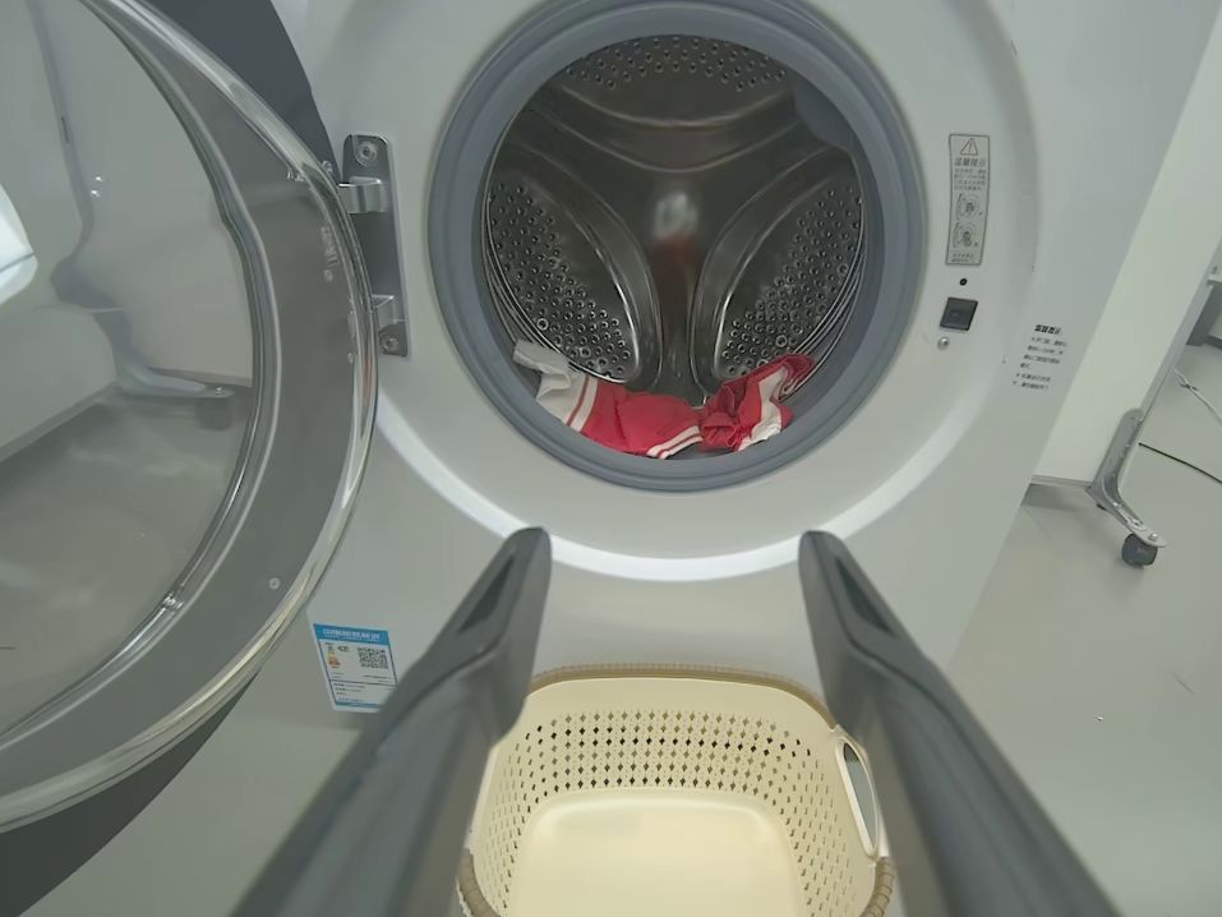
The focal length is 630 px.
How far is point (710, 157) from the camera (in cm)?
68.6
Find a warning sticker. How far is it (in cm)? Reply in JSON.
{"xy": [971, 146], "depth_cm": 37.9}
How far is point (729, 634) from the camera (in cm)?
56.9
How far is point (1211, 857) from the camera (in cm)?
60.3
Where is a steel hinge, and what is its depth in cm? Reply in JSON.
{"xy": [369, 178], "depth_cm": 38.1}
